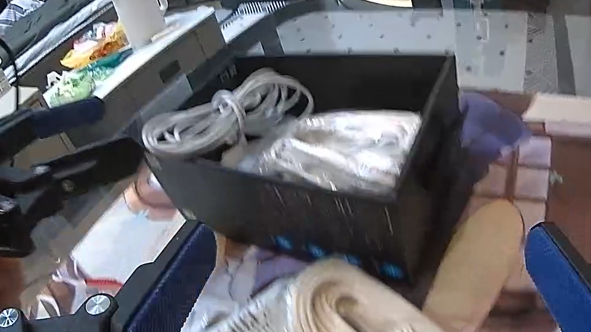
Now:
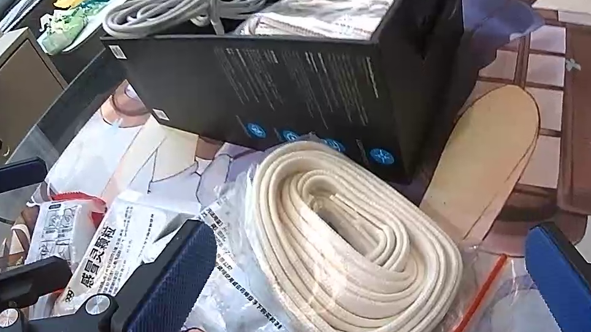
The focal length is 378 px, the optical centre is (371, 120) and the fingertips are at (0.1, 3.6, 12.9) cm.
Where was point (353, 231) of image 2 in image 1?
out of view
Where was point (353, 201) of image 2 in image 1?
[372, 310]
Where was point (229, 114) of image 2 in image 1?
[258, 227]
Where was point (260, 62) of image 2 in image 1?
[294, 198]
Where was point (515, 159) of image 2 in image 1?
[502, 266]
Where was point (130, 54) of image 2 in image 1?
[168, 169]
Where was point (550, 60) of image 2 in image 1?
[536, 174]
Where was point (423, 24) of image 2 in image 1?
[427, 160]
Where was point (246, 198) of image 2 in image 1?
[287, 308]
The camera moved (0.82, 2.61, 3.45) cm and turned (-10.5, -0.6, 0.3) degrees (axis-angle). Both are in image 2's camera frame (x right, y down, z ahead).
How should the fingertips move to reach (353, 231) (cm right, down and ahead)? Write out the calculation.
Same point in image 1: out of view, so can't triangulate
Depth by eye ~ 11.9 cm
Right of the camera = (x - centre x) * depth / focal length = (353 - 371) * 11.9 / 378 = -0.6 cm
Down from the camera = (y - centre y) * depth / focal length = (231 - 120) * 11.9 / 378 = 3.5 cm
From the fingertips = (right, down, depth) - fingertips = (-0.6, 3.5, 11.9) - (0.1, 3.6, 12.9) = (-0.7, -0.1, -1.0) cm
If I closed now, would that point be between the fingertips? yes
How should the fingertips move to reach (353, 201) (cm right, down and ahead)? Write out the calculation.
Same point in image 1: (372, 310)
Lens distortion: too large to triangulate
Depth by eye ~ 12.7 cm
Right of the camera = (x - centre x) * depth / focal length = (353 - 371) * 12.7 / 378 = -0.6 cm
Down from the camera = (y - centre y) * depth / focal length = (201 - 120) * 12.7 / 378 = 2.7 cm
From the fingertips = (right, down, depth) - fingertips = (-0.6, 2.7, 12.7) - (0.1, 3.6, 12.9) = (-0.7, -0.9, -0.2) cm
If I closed now, would that point be between the fingertips? yes
